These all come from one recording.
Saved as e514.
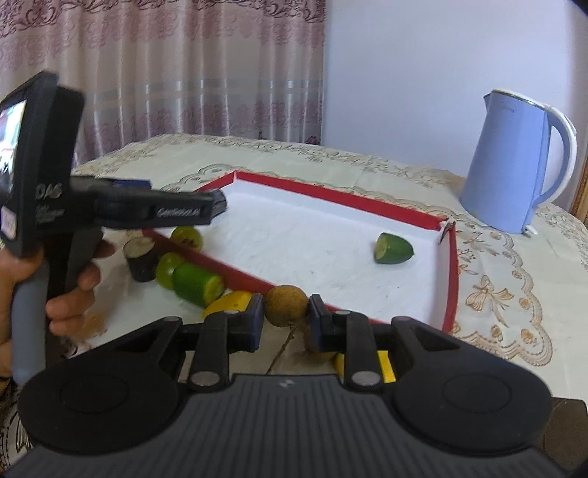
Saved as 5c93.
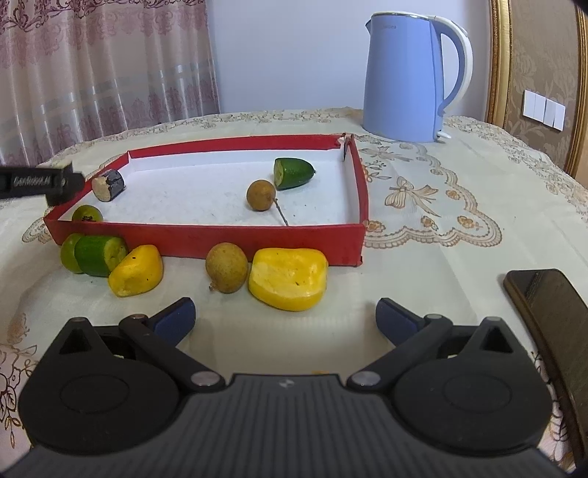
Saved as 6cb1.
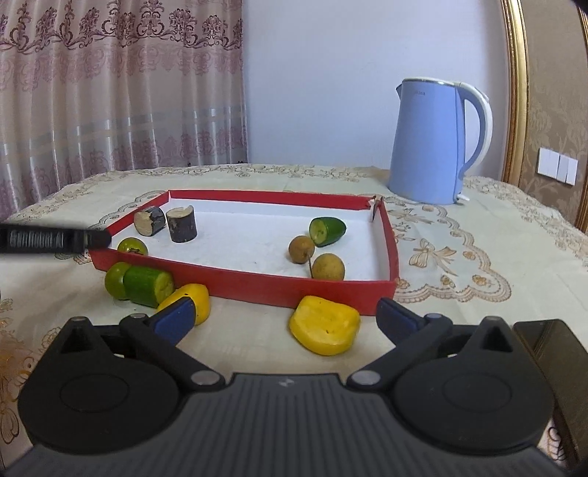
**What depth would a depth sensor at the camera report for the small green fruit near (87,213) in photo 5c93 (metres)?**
0.209

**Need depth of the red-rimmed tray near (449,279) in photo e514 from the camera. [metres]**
0.220

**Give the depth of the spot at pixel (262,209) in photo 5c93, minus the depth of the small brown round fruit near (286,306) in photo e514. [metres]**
0.110

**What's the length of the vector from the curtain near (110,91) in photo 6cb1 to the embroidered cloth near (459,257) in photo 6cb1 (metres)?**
1.136

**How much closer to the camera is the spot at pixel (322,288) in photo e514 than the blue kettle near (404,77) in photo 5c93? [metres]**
0.113

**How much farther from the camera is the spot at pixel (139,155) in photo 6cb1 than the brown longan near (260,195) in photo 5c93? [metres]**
0.765

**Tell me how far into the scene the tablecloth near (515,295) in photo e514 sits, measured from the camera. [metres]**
0.227

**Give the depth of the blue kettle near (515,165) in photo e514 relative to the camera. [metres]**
0.309

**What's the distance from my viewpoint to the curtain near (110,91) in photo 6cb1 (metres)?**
0.767

